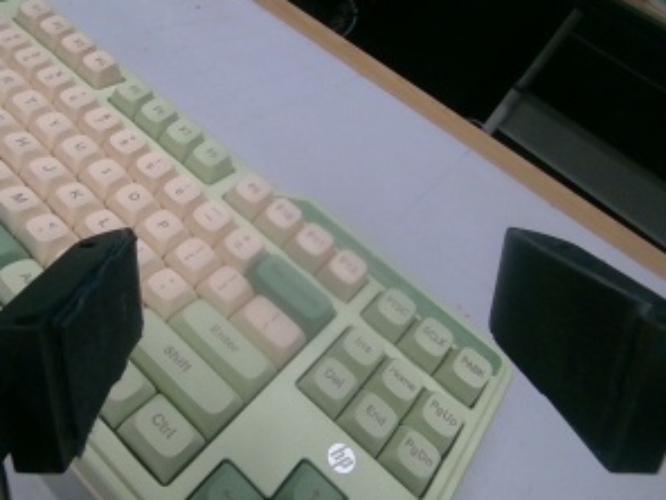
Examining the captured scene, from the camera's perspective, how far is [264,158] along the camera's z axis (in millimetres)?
310

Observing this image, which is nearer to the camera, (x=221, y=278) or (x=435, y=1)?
(x=221, y=278)

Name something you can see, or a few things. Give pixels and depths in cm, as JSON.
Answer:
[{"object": "keyboard", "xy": [140, 210], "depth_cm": 19.9}]

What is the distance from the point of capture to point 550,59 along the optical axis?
1490mm

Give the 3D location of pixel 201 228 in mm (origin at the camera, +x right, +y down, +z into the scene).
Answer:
(-56, -9, 203)

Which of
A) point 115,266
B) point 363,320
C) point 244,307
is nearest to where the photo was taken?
point 115,266

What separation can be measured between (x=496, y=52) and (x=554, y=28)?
6.93 inches

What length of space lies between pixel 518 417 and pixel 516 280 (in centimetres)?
18.2

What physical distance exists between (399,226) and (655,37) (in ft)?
3.34

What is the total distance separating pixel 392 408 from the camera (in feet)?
0.62

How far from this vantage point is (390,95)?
0.44 metres

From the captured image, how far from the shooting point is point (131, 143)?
21.8cm

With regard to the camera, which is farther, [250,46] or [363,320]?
[250,46]

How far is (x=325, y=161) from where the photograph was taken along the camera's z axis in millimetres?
334

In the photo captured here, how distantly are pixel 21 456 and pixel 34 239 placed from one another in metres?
0.13

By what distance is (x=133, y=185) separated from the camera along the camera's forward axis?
20.4 centimetres

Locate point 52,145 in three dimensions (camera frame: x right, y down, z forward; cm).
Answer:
(-12.7, -4.7, 20.8)

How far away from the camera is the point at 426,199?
0.35 meters
